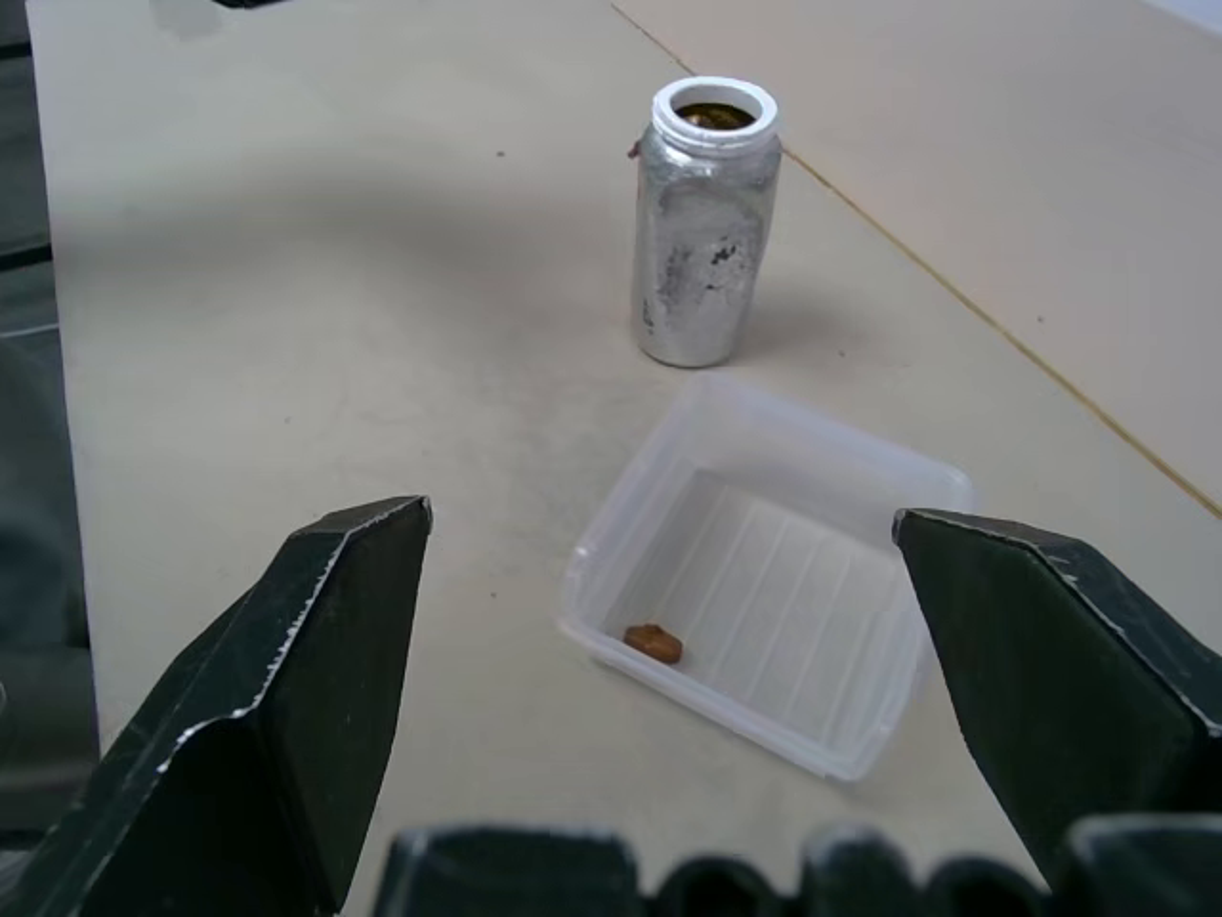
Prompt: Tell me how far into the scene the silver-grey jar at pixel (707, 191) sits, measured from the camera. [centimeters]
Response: I'd estimate 26.9 centimeters.

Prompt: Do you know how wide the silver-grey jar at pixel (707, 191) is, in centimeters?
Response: roughly 5.1 centimeters

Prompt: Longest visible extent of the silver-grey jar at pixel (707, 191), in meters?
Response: I'd say 0.111 meters.

